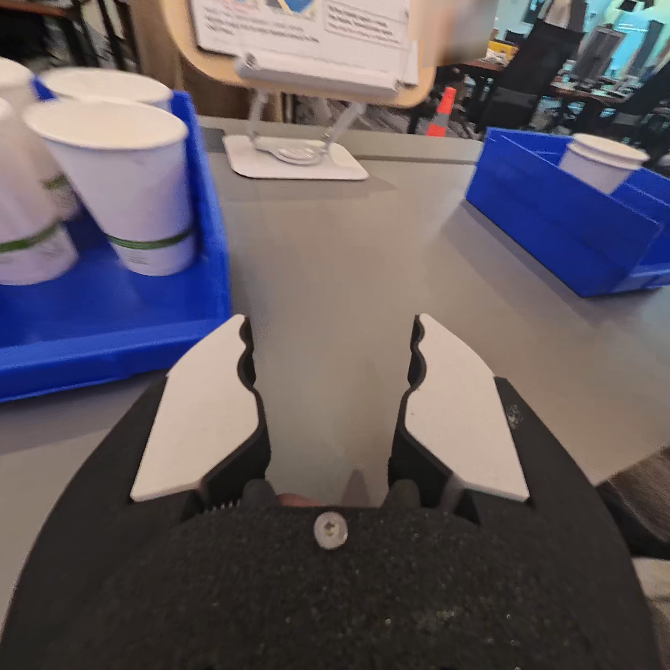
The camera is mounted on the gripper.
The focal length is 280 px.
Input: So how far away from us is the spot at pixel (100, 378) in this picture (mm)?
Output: 167 millimeters
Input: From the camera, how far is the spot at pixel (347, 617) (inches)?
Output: 1.6 inches
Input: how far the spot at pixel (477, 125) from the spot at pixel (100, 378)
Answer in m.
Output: 3.362 meters
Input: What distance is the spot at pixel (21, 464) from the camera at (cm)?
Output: 15.6 centimeters
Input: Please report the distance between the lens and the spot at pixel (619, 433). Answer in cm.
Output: 23.3 centimeters
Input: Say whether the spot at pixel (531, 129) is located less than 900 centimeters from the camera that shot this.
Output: yes
